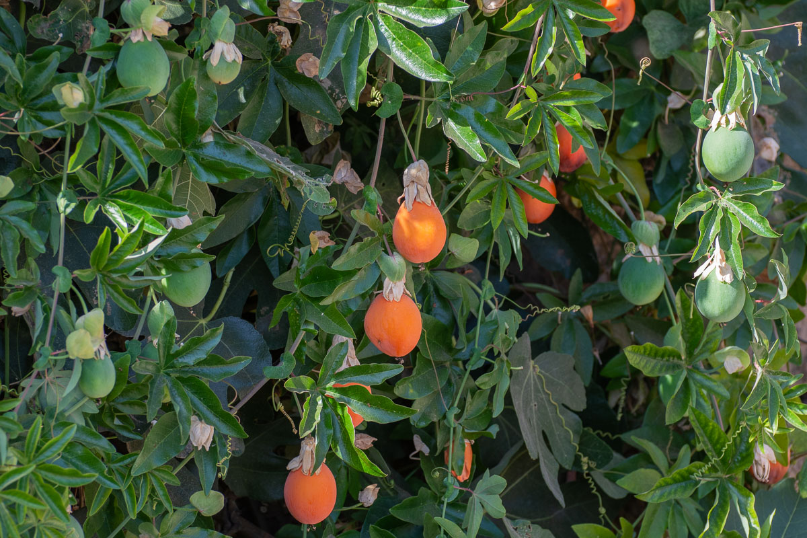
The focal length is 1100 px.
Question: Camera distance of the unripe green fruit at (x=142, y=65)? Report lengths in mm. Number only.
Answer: 865

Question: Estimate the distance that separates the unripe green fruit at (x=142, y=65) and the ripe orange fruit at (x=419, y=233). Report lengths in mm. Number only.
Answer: 267

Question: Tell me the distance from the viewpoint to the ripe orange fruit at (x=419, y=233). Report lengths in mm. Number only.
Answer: 951

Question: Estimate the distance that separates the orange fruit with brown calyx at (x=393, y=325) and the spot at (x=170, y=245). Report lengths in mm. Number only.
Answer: 202

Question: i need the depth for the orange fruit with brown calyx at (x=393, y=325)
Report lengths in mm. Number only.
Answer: 955

